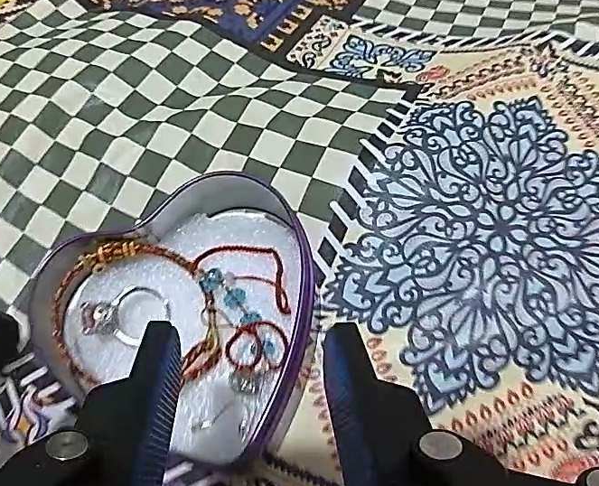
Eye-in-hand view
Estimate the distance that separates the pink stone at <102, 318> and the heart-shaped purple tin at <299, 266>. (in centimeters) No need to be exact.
7

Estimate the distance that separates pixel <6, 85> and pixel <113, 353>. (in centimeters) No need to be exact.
16

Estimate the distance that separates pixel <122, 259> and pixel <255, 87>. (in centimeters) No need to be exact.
11

